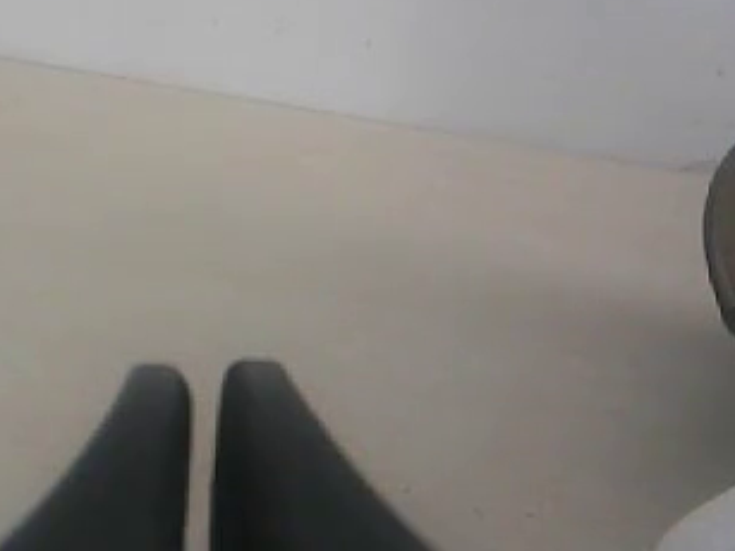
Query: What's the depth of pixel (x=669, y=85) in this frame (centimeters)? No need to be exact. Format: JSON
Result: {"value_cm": 74}
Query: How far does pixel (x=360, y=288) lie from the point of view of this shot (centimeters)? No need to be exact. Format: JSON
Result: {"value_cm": 56}
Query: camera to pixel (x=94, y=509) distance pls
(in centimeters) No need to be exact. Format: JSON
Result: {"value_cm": 8}
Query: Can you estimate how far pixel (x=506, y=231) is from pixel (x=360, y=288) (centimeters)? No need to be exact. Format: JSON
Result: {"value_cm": 12}
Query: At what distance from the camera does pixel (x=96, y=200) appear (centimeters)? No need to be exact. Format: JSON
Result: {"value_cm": 57}
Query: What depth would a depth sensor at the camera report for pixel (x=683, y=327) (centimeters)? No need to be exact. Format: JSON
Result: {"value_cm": 61}
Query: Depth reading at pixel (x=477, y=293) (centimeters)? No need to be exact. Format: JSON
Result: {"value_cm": 58}
